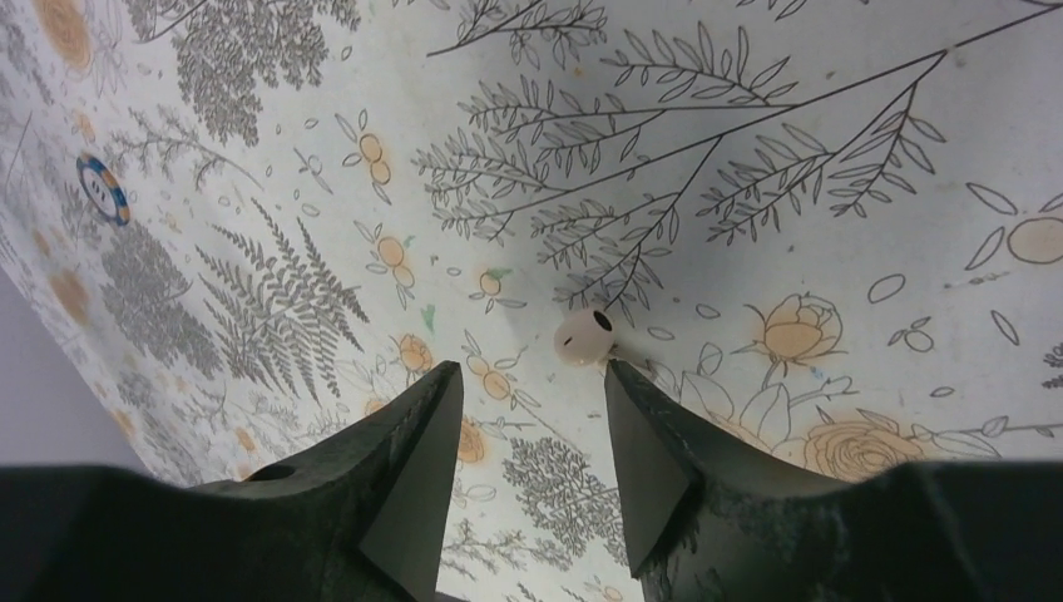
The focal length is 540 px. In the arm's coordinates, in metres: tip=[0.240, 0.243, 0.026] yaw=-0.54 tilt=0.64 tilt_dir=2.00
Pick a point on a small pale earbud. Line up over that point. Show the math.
Small pale earbud: at (584, 337)
Spot straight below the gripper: (564, 343)
Error right in the image ≈ 0.007 m
Error up in the image ≈ 0.003 m
Image right, in the arm's axes = (cos(yaw), sin(yaw)) = (cos(-0.54), sin(-0.54)) = (0.858, -0.514)
Image up, in the arm's axes = (-sin(yaw), cos(yaw)) = (0.514, 0.858)
Move = error right × image right + error up × image up = 0.007 × (0.858, -0.514) + 0.003 × (0.514, 0.858) = (0.008, -0.001) m
New position = tip + move = (0.240, 0.243) + (0.008, -0.001) = (0.248, 0.242) m
Length of the move = √(0.008² + (-0.001)²) = 0.008 m
Lined up already (within 0.02 m)? 0.008 < 0.02, so yes
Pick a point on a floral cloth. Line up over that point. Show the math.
Floral cloth: at (400, 174)
Spot straight below the gripper: (564, 343)
Error right in the image ≈ -0.063 m
Error up in the image ≈ 0.040 m
Image right, in the arm's axes = (cos(yaw), sin(yaw)) = (cos(-0.54), sin(-0.54)) = (0.858, -0.514)
Image up, in the arm's axes = (-sin(yaw), cos(yaw)) = (0.514, 0.858)
Move = error right × image right + error up × image up = -0.063 × (0.858, -0.514) + 0.040 × (0.514, 0.858) = (-0.033, 0.067) m
New position = tip + move = (0.240, 0.243) + (-0.033, 0.067) = (0.207, 0.310) m
Length of the move = √((-0.033)² + 0.067²) = 0.075 m
Lined up already (within 0.02 m)? 0.075 ≥ 0.02, so no
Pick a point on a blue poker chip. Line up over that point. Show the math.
Blue poker chip: at (98, 181)
Spot straight below the gripper: (564, 343)
Error right in the image ≈ -0.295 m
Error up in the image ≈ 0.005 m
Image right, in the arm's axes = (cos(yaw), sin(yaw)) = (cos(-0.54), sin(-0.54)) = (0.858, -0.514)
Image up, in the arm's axes = (-sin(yaw), cos(yaw)) = (0.514, 0.858)
Move = error right × image right + error up × image up = -0.295 × (0.858, -0.514) + 0.005 × (0.514, 0.858) = (-0.251, 0.156) m
New position = tip + move = (0.240, 0.243) + (-0.251, 0.156) = (-0.011, 0.399) m
Length of the move = √((-0.251)² + 0.156²) = 0.296 m
Lined up already (within 0.02 m)? 0.296 ≥ 0.02, so no
